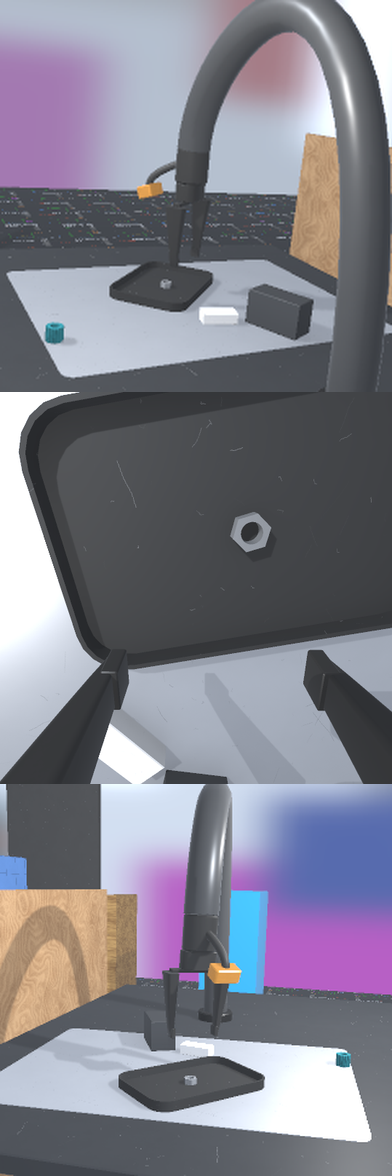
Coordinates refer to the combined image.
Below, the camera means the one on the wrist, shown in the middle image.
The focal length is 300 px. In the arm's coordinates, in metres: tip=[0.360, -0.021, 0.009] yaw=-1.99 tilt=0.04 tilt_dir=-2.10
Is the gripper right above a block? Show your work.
Block: pixel (131, 749)
Going straight down, the gripper lands at: (204, 605)
Offset right in the picture ≈ -0.051 m
Offset up in the picture ≈ -0.100 m
Picture right, in the arm's axes = (cos(yaw), sin(yaw)) = (cos(-1.99), sin(-1.99)) = (-0.407, -0.913)
Picture up, in the arm's axes = (-sin(yaw), cos(yaw)) = (0.913, -0.407)
Move = offset right · picture right + offset up · picture up = -0.051 · (-0.407, -0.913) + (-0.100) · (0.913, -0.407) = (-0.071, 0.087) m
Target = tip + move = (0.360, -0.021) + (-0.071, 0.087) = (0.289, 0.066) m
Distance to move = √((-0.071)² + 0.087²) = 0.112 m
Lined up (within 0.02 m)? 0.112 ≥ 0.02, so no
